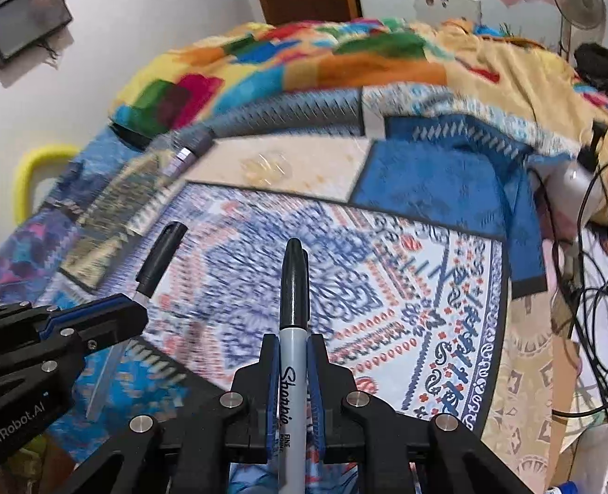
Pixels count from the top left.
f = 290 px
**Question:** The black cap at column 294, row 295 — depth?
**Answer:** 0.126 m

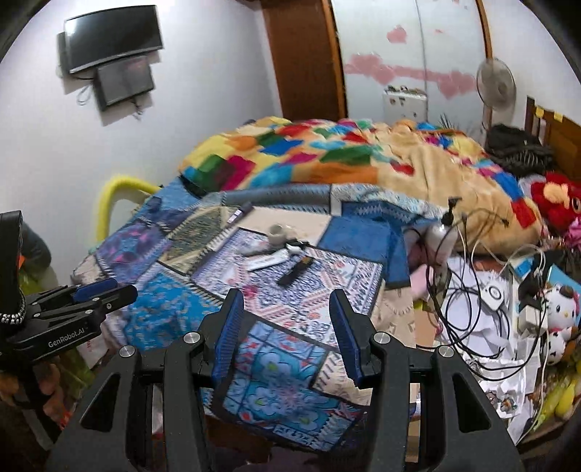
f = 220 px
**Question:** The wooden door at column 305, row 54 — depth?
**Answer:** 1.959 m

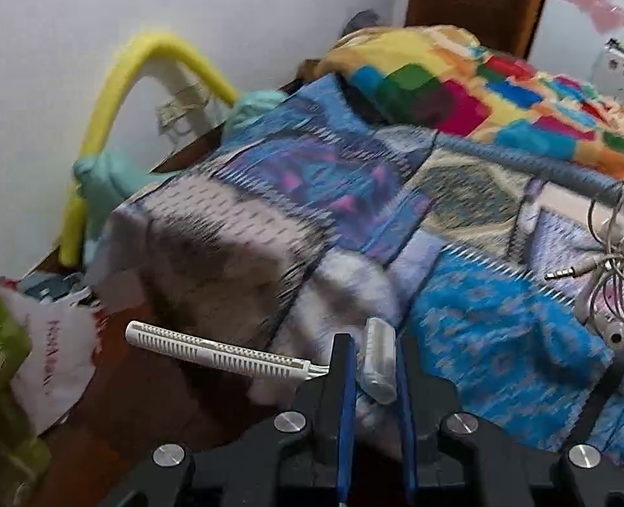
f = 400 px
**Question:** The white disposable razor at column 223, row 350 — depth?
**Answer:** 0.134 m

